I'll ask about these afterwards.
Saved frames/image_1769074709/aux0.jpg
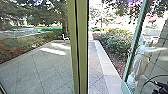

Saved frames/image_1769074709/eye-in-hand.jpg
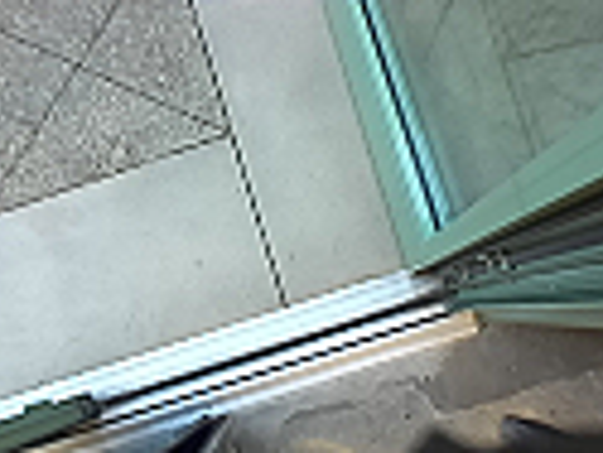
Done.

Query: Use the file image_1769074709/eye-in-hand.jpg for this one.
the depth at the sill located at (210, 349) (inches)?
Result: 43.1
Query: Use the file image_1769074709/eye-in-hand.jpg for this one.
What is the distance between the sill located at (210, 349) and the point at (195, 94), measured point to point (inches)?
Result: 26.8
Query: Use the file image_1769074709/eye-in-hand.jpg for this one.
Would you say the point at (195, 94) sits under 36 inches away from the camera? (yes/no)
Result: No.
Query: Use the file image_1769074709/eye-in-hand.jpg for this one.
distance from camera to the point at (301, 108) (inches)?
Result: 46.6
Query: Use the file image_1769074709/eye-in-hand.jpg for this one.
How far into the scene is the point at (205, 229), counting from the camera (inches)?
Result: 44.7
